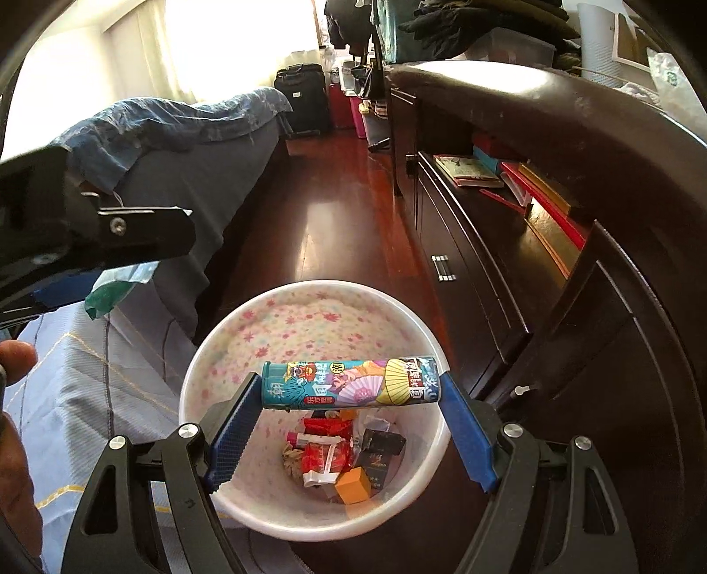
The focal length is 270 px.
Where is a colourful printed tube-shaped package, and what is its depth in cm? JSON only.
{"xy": [403, 381], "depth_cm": 11.0}
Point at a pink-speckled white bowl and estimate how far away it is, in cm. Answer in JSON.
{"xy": [308, 319], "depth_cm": 28.6}
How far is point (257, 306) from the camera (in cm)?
25.1
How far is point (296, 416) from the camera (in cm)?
38.5
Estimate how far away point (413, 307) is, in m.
0.778
